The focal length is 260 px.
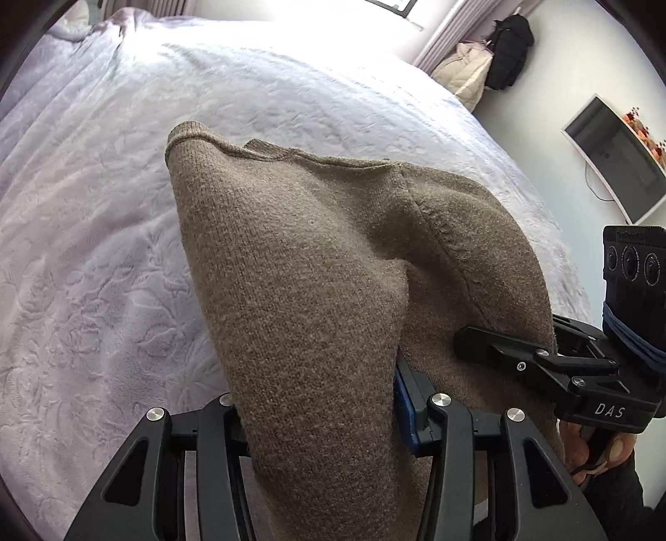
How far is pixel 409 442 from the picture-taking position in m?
0.070

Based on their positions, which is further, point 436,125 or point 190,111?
point 436,125

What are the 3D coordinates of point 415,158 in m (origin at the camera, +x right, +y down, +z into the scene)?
(0.141, -0.218, 0.395)

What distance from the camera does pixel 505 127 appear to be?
48.72 inches

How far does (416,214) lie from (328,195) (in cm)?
5.4

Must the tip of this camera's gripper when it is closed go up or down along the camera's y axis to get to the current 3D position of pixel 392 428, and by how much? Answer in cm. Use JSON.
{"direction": "down", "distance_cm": 2.2}

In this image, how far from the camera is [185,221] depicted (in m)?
0.099

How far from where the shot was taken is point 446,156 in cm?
45.2

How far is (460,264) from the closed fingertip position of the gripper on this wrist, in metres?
0.086

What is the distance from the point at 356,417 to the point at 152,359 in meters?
0.144

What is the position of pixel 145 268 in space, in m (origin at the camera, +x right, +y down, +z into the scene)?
(-0.147, -0.012, 0.162)

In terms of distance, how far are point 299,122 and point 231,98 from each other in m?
0.127

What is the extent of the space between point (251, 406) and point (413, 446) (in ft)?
0.174

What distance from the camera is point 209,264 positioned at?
0.296ft

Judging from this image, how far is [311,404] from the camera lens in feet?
0.247

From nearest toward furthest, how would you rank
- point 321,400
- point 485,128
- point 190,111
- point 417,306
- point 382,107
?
point 321,400
point 417,306
point 190,111
point 382,107
point 485,128

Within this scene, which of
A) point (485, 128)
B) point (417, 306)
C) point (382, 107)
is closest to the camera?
point (417, 306)

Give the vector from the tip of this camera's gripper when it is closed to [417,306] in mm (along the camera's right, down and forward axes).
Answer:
(47, -22, 9)

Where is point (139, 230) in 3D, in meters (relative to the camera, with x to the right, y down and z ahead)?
(-0.168, -0.046, 0.172)

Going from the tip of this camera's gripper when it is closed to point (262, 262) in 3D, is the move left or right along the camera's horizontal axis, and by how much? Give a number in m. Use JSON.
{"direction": "left", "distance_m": 0.026}

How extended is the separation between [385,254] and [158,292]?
16.3 centimetres

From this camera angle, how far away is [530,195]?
0.572 m

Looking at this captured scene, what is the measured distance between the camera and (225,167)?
11.7cm

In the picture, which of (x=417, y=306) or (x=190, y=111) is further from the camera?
(x=190, y=111)

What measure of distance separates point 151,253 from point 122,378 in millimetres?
101

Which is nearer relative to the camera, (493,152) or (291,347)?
(291,347)

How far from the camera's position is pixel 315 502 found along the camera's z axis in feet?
0.199
